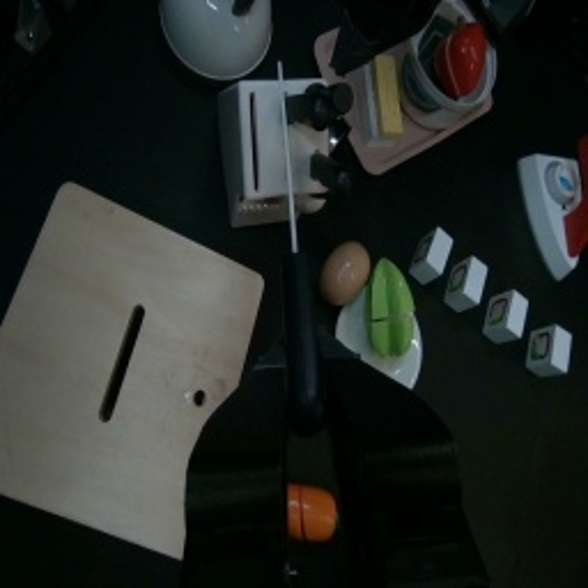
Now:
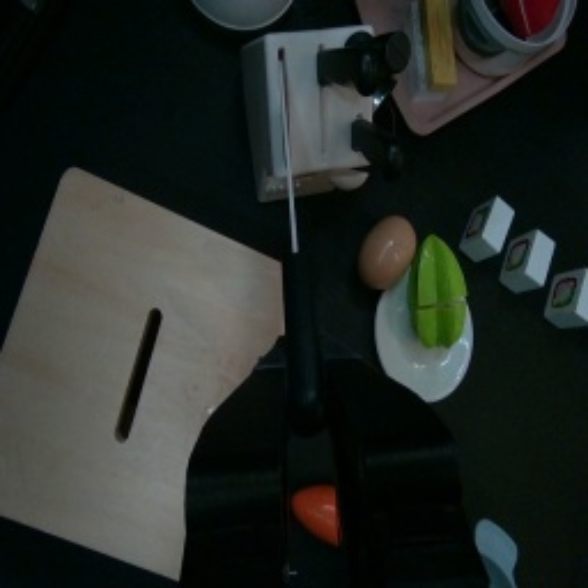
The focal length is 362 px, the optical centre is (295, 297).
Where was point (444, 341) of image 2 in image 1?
[395, 350]
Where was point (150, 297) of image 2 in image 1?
[134, 295]
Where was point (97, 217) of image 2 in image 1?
[89, 224]
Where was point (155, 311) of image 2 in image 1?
[138, 307]
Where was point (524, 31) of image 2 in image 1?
[455, 92]
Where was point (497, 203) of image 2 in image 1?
[438, 232]
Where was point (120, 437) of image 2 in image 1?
[103, 418]
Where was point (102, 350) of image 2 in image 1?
[89, 340]
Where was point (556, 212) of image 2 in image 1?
[490, 244]
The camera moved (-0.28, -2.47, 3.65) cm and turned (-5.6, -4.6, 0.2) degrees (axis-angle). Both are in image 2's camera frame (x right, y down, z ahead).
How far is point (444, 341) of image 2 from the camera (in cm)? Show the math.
In image 1: (395, 350)
Lens distortion: small, but non-square pixels can throw off triangulation
Depth ≈ 31.9 cm
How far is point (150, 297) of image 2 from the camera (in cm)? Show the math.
In image 1: (134, 295)
Lens distortion: small
With the camera's turn undone = (134, 295) rotated by (5.6, 4.6, -0.2) degrees = (167, 261)
Parallax in y = 261 − 297 = -36 px
Pixels from centre = 261 − 297 = -36 px
Depth = (focal length × move down − pixels from centre × move ahead) ÷ parallax = (362 × (-2.47) − (-36) × 3.65) ÷ (-36) = (-894.14 − (-131.4)) ÷ (-36) = -762.74 ÷ (-36) = 21.2 cm
